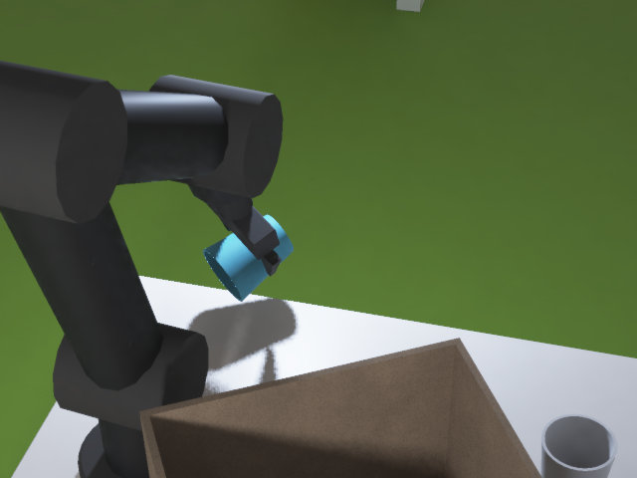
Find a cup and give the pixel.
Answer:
(243, 262)

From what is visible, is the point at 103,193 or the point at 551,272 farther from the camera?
the point at 551,272

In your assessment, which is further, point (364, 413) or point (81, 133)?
point (364, 413)

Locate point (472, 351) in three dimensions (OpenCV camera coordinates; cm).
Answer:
(18.2, 13.2, 139.7)

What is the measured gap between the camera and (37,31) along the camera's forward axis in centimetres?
331.1

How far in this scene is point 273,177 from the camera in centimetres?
275.1

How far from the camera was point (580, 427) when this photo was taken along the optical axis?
3.835 ft

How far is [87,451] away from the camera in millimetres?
1237

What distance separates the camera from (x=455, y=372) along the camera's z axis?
3.629 ft

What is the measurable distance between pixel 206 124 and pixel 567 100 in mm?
2048

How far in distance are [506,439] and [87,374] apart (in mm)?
396

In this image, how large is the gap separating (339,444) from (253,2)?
2.475 m

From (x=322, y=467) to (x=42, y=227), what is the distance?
391 mm

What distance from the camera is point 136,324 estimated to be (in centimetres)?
105.3

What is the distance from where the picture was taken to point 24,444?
212.2 centimetres

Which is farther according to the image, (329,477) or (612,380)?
(612,380)

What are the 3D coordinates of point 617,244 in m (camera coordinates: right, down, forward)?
(0.643, 0.012, 2.545)

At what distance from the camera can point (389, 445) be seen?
3.771 feet
